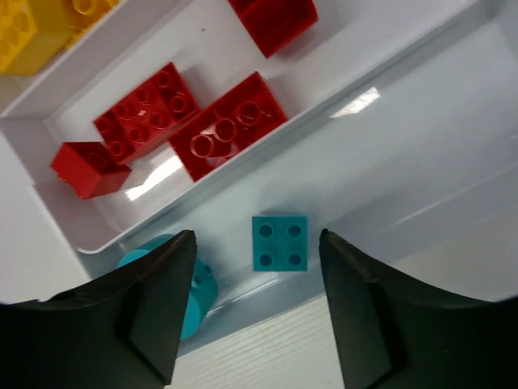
the way the white tray seen at x=358, y=34 has to move sideways to be horizontally centred in the shot: left.
The horizontal direction the yellow brick seen at x=35, y=30 must move in the image to reach the white tray seen at x=358, y=34 is right.
